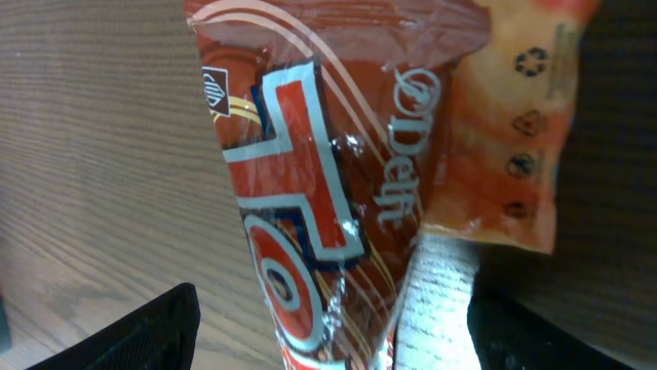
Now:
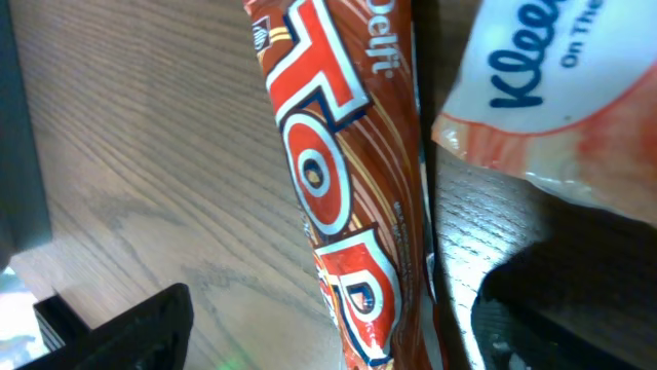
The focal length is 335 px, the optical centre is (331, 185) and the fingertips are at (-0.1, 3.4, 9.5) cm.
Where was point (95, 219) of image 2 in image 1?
[51, 313]
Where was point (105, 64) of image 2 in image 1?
[45, 171]
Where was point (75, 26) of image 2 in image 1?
[18, 143]
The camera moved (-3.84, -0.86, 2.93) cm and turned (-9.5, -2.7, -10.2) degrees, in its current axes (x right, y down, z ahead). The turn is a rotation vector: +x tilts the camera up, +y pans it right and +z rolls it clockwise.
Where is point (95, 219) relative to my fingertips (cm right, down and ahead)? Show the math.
Match in image 1: (51, 313)
Lens distortion: small, but there's too little parallax to triangulate reliably
Depth by eye: about 23.6 cm
Right of the camera: about -16.8 cm
Down from the camera: about 2.4 cm
From the fingertips = (right, down, depth) - fingertips = (-16.8, 2.4, 23.6) - (-0.1, 3.4, 9.5) = (-16.7, -1.0, 14.1) cm
Between the fingers? no
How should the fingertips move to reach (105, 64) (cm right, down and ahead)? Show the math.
Match in image 1: (45, 171)
Lens distortion: small
Corrected for the turn = (45, 171) rotated by (9.5, 2.7, 10.2) degrees = (74, 67)
Shift in x = 74 - 105 = -31 px
Pixels from centre = 74 - 331 = -257 px
Depth = (focal length * move right - pixels from centre * move ahead) / shift = (335 * (-3.84) - (-257) * 2.93) / (-31) = (-1286.4 - (-753.01)) / (-31) = -533.39 / (-31) = 17.2 cm
Right of the camera: about -11.8 cm
Down from the camera: about -6.3 cm
From the fingertips = (right, down, depth) - fingertips = (-11.8, -6.3, 17.2) - (-0.1, 3.4, 9.5) = (-11.7, -9.7, 7.7) cm
Between the fingers? no
